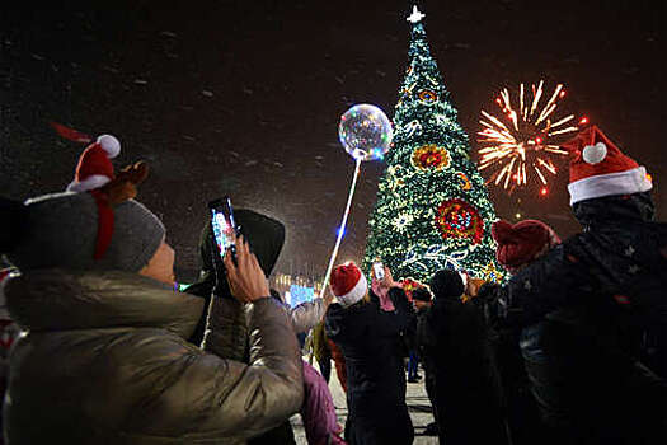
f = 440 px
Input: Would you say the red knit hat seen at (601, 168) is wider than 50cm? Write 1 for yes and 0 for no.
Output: 0
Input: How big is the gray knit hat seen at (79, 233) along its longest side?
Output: 25.3cm
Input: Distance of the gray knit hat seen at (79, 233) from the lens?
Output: 80.3cm
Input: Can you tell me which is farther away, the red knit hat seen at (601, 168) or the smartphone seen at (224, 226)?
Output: The red knit hat
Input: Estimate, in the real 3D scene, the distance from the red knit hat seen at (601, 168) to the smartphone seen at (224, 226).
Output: 107.6cm
